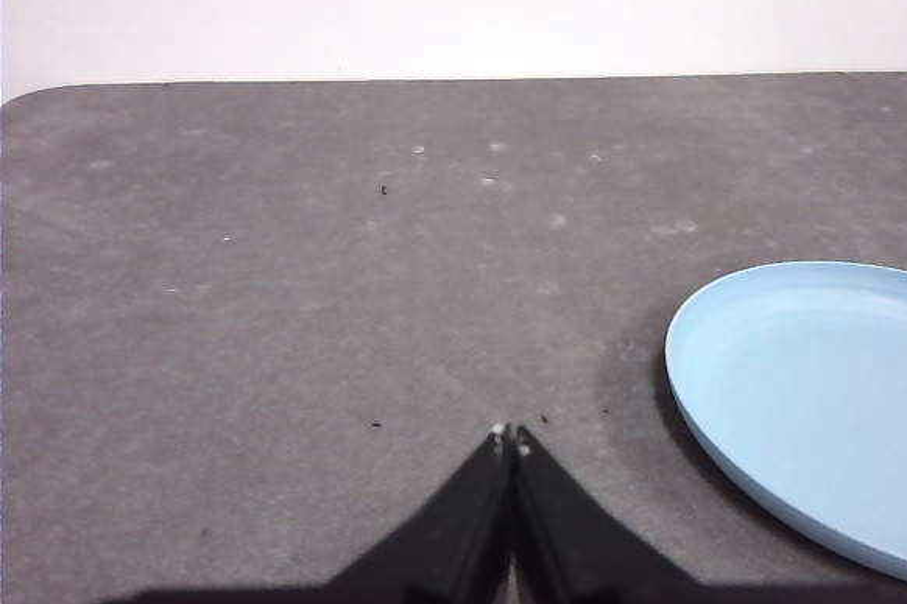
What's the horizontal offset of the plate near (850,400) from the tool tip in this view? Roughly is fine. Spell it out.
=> Fifteen centimetres right.
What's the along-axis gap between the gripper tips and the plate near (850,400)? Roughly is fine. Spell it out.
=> Seventeen centimetres.
